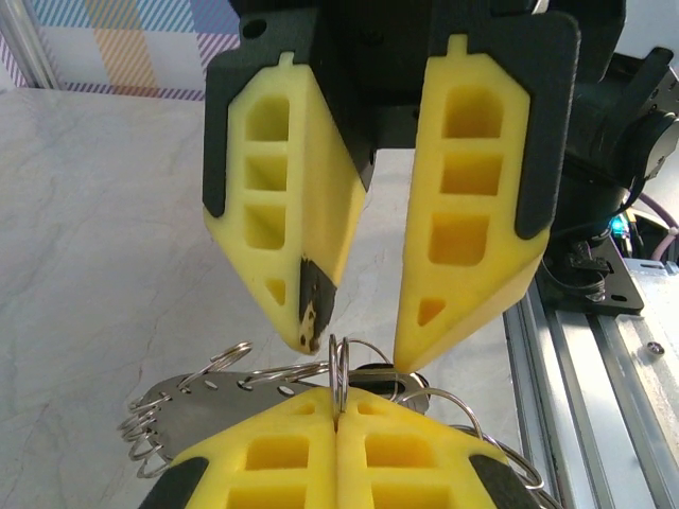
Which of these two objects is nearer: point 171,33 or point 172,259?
point 172,259

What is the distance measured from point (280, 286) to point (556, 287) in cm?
28.4

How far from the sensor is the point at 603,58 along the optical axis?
10.1 centimetres

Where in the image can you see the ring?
(340, 371)

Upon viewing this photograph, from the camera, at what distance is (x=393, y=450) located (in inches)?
2.86

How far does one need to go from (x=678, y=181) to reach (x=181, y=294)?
0.527 m

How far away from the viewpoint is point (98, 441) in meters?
0.233

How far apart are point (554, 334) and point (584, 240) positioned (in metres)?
0.097

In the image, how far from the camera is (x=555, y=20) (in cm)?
7.2

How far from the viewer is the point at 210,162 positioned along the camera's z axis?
0.095 meters

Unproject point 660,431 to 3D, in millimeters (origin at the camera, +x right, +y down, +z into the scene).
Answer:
(189, 101, 238)

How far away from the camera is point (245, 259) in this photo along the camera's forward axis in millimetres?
93

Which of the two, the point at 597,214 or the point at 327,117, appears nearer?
the point at 327,117

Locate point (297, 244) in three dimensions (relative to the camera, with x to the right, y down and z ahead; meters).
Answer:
(-0.008, -0.002, 0.088)

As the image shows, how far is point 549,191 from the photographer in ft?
0.238

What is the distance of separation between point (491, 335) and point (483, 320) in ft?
0.743

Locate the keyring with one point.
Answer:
[233,354]

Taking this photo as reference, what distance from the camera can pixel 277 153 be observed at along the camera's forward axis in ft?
0.294

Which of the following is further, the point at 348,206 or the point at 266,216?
the point at 348,206
